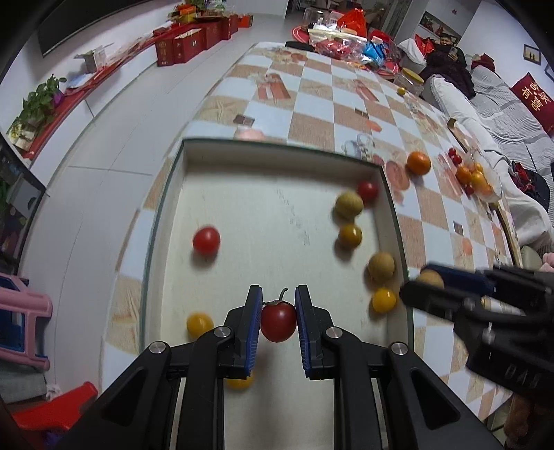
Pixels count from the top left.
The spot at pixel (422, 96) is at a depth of 1419 millimeters.
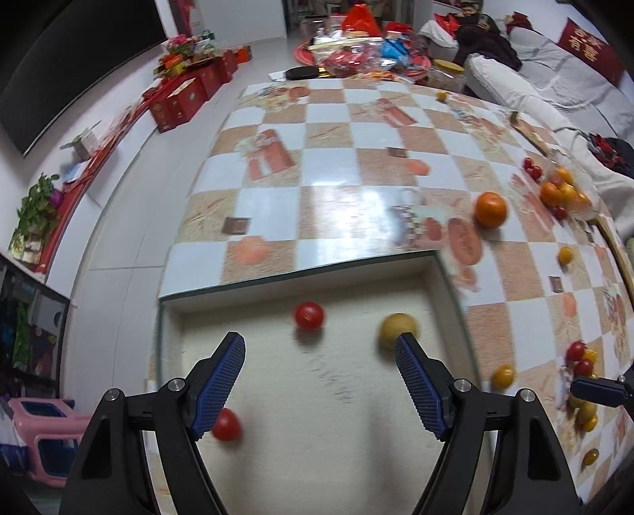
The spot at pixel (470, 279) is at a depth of 188 millimeters.
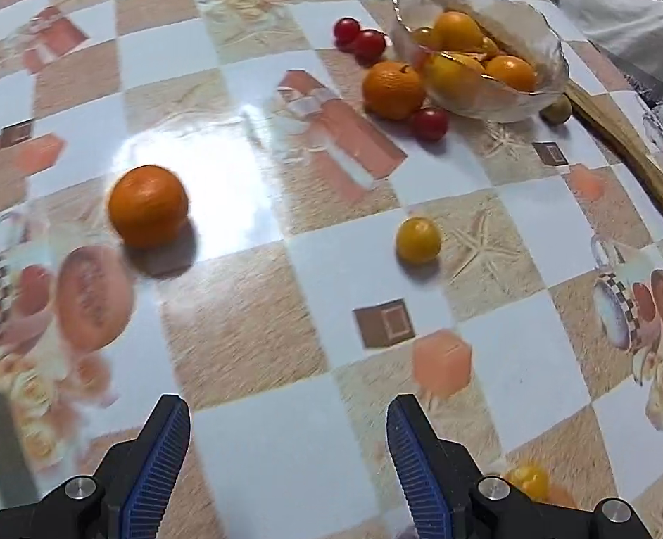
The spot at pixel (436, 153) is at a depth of 243 millimeters.
